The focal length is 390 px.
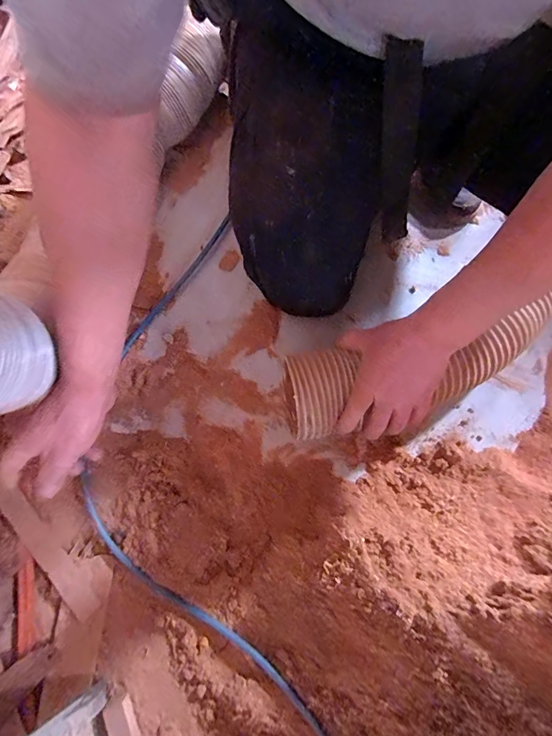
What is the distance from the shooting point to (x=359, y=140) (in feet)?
1.292

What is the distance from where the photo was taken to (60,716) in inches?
15.56

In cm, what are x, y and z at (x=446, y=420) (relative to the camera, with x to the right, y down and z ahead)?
(23.4, 7.2, 54.0)

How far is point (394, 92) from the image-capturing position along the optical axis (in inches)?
14.08

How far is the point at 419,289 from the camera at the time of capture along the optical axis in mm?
601

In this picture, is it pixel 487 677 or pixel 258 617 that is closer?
pixel 487 677

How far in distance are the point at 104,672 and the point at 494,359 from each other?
22.31 inches

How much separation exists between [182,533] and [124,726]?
19.7 centimetres

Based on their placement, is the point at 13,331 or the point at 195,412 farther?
the point at 195,412

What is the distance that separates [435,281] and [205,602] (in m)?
0.540

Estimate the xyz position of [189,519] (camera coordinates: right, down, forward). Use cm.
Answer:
(-10.4, 18.3, 47.5)

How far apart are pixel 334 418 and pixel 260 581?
20.5 centimetres

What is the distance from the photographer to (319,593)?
0.418 meters

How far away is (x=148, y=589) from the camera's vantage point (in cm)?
45.8

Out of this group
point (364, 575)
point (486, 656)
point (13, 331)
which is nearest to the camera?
point (13, 331)

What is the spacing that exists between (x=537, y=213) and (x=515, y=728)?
0.405m

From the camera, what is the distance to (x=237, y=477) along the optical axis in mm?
500

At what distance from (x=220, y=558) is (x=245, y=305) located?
33.9 centimetres

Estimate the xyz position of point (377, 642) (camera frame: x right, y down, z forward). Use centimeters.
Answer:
(9.8, 26.5, 38.1)

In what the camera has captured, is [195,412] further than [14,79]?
No

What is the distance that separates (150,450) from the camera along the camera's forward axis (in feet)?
1.676

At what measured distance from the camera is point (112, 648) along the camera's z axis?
0.441m

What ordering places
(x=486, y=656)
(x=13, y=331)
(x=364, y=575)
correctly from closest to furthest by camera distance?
(x=13, y=331) < (x=486, y=656) < (x=364, y=575)
